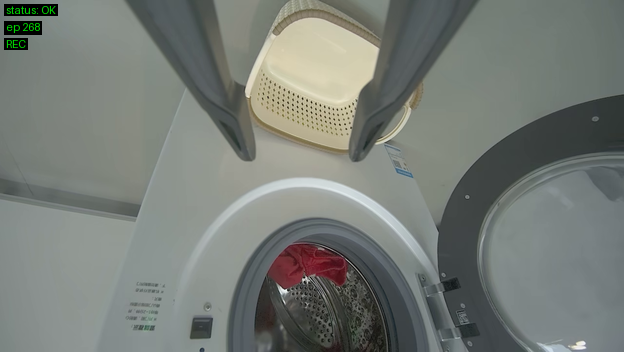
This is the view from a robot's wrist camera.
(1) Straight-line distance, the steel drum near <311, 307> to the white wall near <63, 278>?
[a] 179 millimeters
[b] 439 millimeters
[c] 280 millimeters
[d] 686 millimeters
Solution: d
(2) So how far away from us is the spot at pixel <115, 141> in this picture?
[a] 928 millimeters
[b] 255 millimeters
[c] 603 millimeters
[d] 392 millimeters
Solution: c
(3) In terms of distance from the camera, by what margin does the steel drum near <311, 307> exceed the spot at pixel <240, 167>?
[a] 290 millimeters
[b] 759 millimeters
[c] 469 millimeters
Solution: a
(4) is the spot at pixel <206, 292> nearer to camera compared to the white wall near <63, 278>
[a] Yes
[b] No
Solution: a
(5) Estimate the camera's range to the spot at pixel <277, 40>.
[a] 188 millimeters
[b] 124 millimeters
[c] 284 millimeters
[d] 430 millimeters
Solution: d
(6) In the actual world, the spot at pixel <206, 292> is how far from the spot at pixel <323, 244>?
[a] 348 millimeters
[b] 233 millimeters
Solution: b
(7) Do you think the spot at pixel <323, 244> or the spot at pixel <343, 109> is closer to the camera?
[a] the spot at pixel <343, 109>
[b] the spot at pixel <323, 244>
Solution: b
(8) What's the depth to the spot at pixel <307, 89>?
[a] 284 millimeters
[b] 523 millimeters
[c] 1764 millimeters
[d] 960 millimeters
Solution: b
